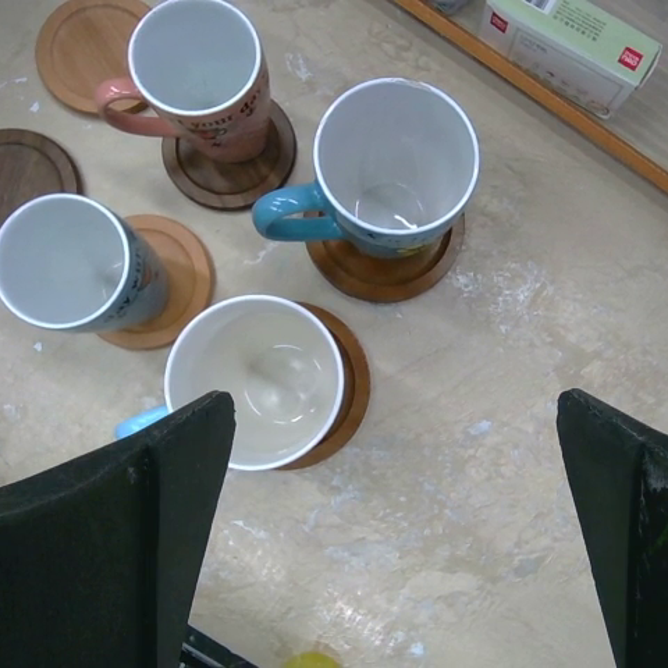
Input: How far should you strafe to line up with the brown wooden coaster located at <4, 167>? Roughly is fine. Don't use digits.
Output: Two hundred sixty-one millimetres left.
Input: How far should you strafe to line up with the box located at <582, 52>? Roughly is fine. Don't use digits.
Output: One hundred seventeen millimetres right.
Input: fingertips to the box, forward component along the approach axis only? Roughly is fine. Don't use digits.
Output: Two hundred seventy-three millimetres.
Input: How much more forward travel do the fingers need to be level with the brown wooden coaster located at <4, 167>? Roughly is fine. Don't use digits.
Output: Two hundred thirty-four millimetres.
